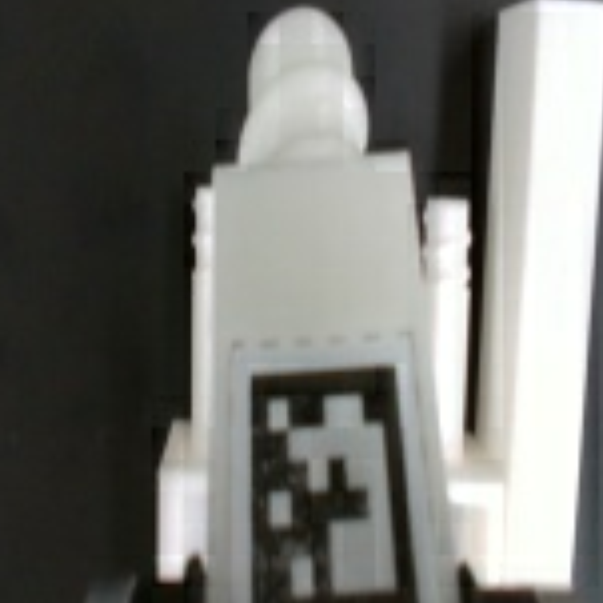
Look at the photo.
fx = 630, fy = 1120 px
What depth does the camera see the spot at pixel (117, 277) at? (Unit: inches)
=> It's roughly 8.0 in from the lens.
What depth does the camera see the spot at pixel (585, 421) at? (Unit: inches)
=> It's roughly 8.6 in from the lens.
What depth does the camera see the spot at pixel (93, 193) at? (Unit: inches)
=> It's roughly 7.9 in from the lens.
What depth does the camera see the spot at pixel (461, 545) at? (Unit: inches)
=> It's roughly 8.4 in from the lens.
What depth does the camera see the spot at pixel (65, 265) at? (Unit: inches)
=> It's roughly 7.9 in from the lens.
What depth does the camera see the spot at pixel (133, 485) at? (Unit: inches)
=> It's roughly 8.3 in from the lens.
